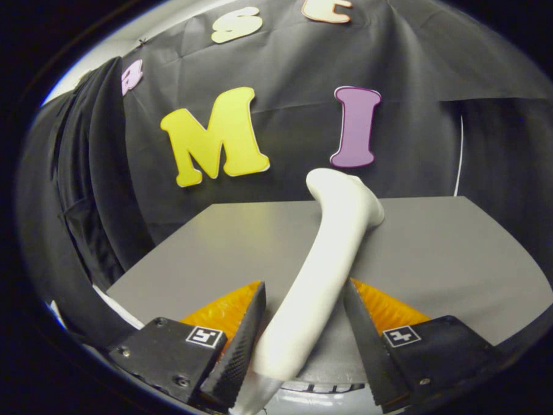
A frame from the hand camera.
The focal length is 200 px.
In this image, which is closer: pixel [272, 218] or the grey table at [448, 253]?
The grey table at [448, 253]
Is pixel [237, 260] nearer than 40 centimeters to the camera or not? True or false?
True
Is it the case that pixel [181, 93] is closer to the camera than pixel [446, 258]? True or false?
False
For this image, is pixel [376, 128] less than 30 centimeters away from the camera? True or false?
False
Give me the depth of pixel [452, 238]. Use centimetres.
Approximately 14.9 centimeters
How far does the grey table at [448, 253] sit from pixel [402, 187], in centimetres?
Approximately 43.7 centimeters
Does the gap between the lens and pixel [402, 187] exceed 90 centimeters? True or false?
False
